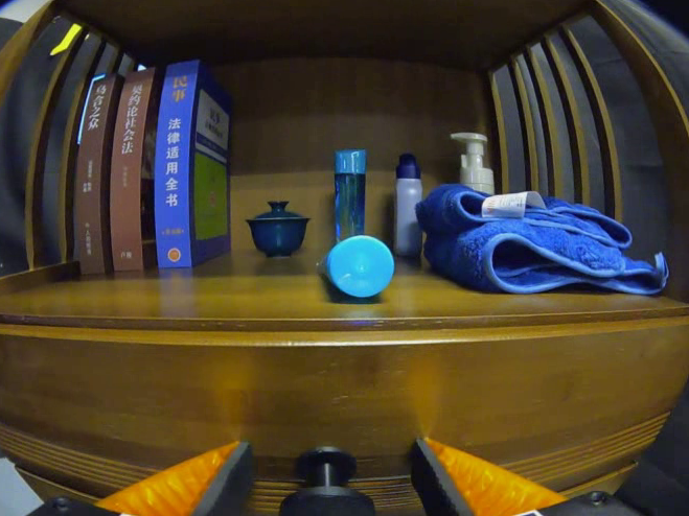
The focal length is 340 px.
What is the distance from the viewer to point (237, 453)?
11.3cm

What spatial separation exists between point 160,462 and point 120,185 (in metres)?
0.298

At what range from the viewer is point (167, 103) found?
28.6cm

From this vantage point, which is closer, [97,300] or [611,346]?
[611,346]

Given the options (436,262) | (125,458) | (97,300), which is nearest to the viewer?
(125,458)

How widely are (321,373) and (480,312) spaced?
76mm

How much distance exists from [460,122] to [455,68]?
0.127 metres

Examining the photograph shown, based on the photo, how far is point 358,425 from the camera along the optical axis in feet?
0.409

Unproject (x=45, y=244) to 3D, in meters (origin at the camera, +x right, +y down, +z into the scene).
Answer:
(-0.277, -0.031, 0.231)

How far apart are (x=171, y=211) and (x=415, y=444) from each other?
0.307m

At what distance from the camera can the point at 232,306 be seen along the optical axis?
0.151 meters

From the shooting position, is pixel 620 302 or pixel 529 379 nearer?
pixel 529 379

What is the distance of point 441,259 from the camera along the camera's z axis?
253 mm

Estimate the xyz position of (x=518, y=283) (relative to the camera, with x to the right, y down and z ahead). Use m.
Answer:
(0.104, 0.014, 0.187)

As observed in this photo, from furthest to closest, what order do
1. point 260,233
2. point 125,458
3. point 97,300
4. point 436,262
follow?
1. point 260,233
2. point 436,262
3. point 97,300
4. point 125,458

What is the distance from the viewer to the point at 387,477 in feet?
0.420

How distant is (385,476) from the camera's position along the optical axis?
128 millimetres

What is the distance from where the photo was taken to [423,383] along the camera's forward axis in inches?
4.92

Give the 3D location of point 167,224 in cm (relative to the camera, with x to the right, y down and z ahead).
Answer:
(-17.2, -4.4, 30.6)

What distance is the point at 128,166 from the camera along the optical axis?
28.7cm

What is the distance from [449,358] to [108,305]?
17.2 centimetres

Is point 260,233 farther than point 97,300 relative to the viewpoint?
Yes
